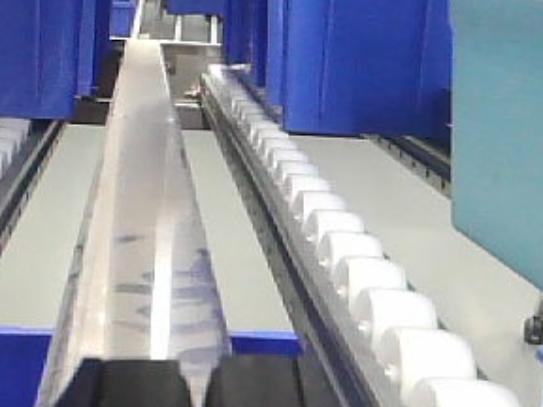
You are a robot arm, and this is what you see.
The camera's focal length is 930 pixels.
Query: Report the depth value at the spot at [317, 112].
Result: 25.0 inches
Query: Report the depth value at the spot at [338, 390].
Result: 12.8 inches
Query: Report the depth value at the spot at [266, 34].
Result: 29.0 inches
Query: Report the depth value at the spot at [325, 323].
Result: 14.3 inches
Query: Report the depth value at the spot at [85, 80].
Result: 25.4 inches
Query: Report the depth value at the spot at [428, 325].
Result: 12.7 inches
Query: Are the camera and the spot at [298, 17] separated by more than 53 inches? True or false?
Result: False
Query: What's the length of the vector from the spot at [338, 390] to the spot at [85, 80]?
Result: 15.2 inches
